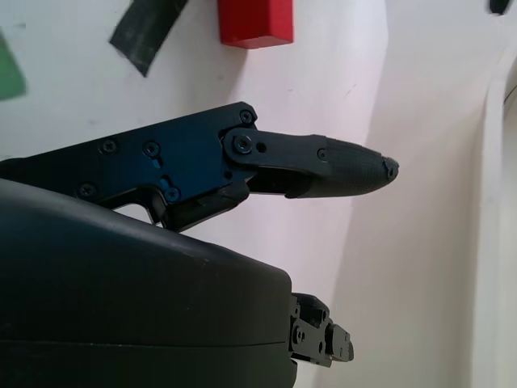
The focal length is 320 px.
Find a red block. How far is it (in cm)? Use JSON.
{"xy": [254, 23], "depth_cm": 22.8}
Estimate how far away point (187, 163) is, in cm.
8.5
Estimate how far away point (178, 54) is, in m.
0.22
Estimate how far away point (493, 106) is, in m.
0.74
